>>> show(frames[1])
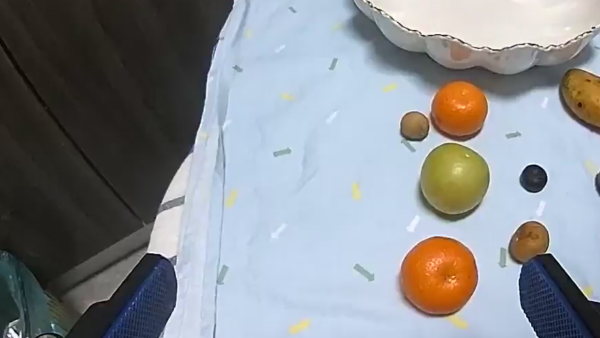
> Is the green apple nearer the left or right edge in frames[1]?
right
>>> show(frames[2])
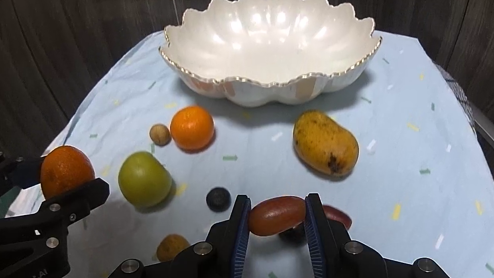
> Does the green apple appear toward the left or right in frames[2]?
left
